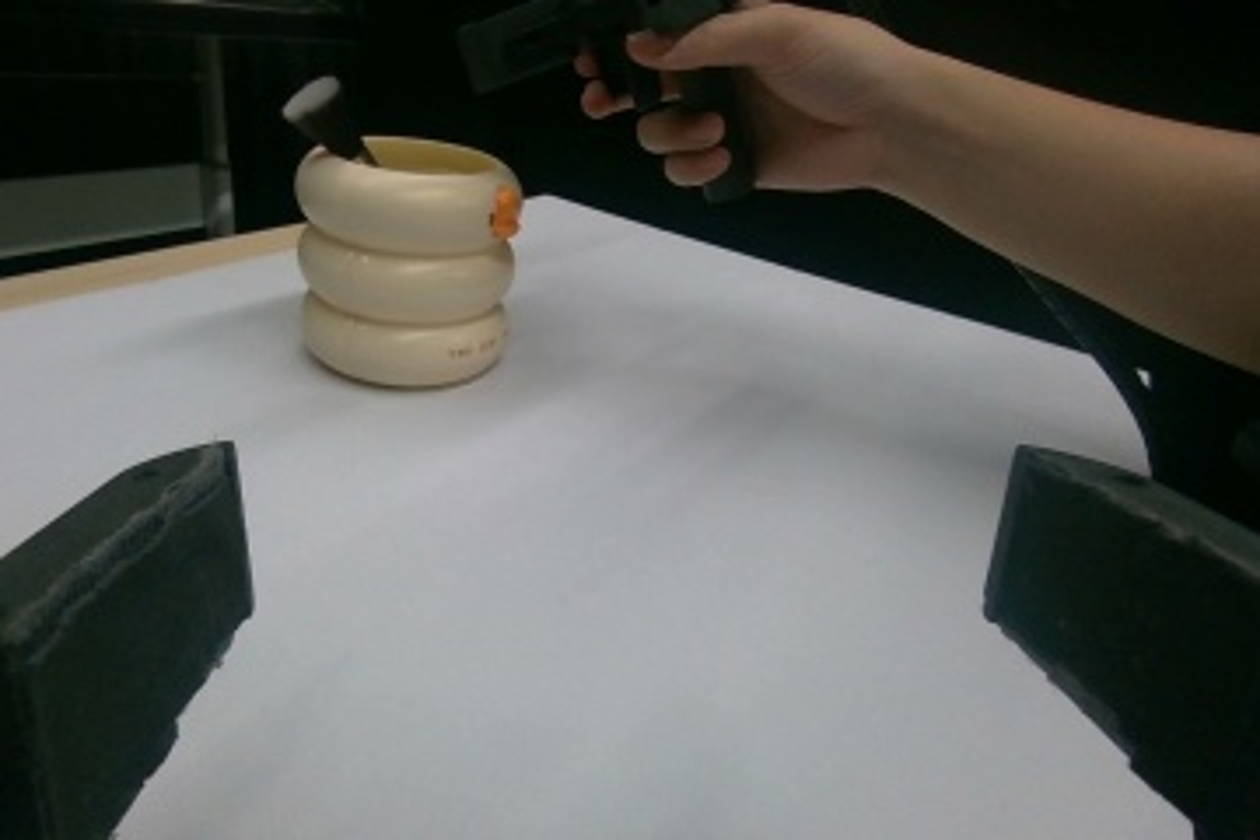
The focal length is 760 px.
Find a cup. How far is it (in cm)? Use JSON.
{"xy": [411, 218], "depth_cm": 31.6}
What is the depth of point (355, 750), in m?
0.195
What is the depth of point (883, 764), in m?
0.214
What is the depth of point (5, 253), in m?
1.587
